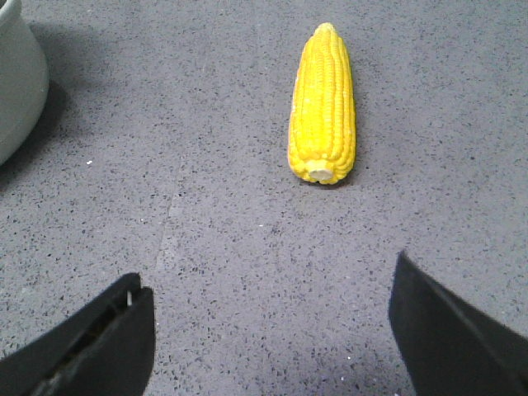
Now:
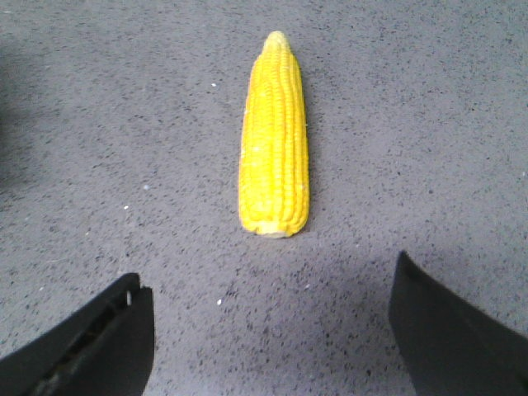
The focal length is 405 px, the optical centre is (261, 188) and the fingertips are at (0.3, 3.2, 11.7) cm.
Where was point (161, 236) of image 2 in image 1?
[212, 181]
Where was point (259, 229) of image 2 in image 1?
[306, 171]
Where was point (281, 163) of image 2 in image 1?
[331, 110]
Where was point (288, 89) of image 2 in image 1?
[337, 58]
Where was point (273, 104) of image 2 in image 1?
[324, 67]
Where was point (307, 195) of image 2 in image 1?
[354, 142]
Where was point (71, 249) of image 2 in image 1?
[129, 187]
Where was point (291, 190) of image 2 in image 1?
[340, 132]
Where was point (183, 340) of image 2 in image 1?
[229, 267]
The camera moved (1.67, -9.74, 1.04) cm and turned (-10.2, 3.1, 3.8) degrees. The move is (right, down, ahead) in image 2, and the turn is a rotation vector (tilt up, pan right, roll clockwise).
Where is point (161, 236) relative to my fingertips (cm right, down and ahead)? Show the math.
Same point in image 1: (212, 181)
Lens distortion: small
With the camera's turn undone = (212, 181) rotated by (10.2, -3.1, -3.8) degrees = (186, 112)
Disparity in y = 112 - 236 = -124 px
Pixels from centre = 112 - 188 = -76 px
Depth = (focal length · move down - pixels from centre · move ahead) / disparity = (405 · (-9.74) - (-76) · 1.04) / (-124) = (-3944.7 - (-79.04)) / (-124) = -3865.66 / (-124) = 31.2 cm
Right of the camera = (x - centre x) · depth / focal length = (161 - 261) · 31.2 / 405 = -7.7 cm
Down from the camera = (y - centre y) · depth / focal length = (236 - 188) · 31.2 / 405 = 3.7 cm
From the fingertips = (right, down, depth) - fingertips = (-7.7, 3.7, 31.2) - (0.3, 3.2, 11.7) = (-8.0, 0.5, 19.5) cm
Is that point where the fingertips would close? no
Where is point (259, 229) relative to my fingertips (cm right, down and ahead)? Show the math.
Same point in image 1: (306, 171)
Lens distortion: small
With the camera's turn undone = (306, 171) rotated by (10.2, -3.1, -3.8) degrees = (281, 95)
Disparity in y = 95 - 229 = -134 px
Pixels from centre = 95 - 188 = -93 px
Depth = (focal length · move down - pixels from centre · move ahead) / disparity = (405 · (-9.74) - (-93) · 1.04) / (-134) = (-3944.7 - (-96.72)) / (-134) = -3847.98 / (-134) = 28.7 cm
Right of the camera = (x - centre x) · depth / focal length = (259 - 261) · 28.7 / 405 = -0.1 cm
Down from the camera = (y - centre y) · depth / focal length = (229 - 188) · 28.7 / 405 = 2.9 cm
From the fingertips = (right, down, depth) - fingertips = (-0.1, 2.9, 28.7) - (0.3, 3.2, 11.7) = (-0.4, -0.3, 17.0) cm
Is that point where the fingertips would close? no
